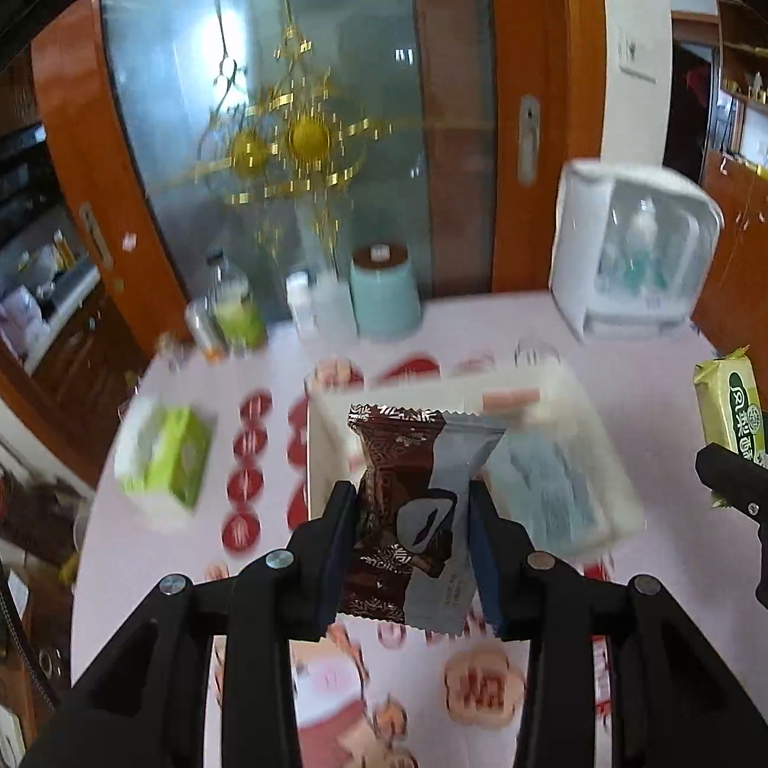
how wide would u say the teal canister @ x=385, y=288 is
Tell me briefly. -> Probably around 105 mm.
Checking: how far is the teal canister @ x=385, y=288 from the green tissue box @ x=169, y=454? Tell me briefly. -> roughly 389 mm
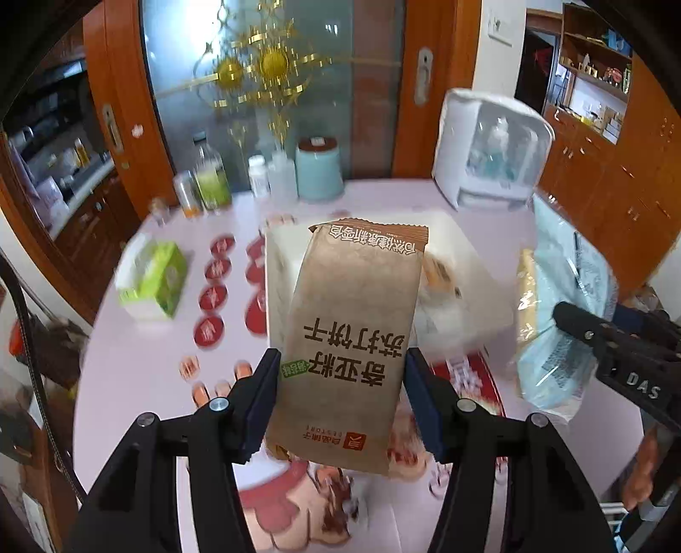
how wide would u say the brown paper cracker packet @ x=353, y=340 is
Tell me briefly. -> Probably around 53 mm.
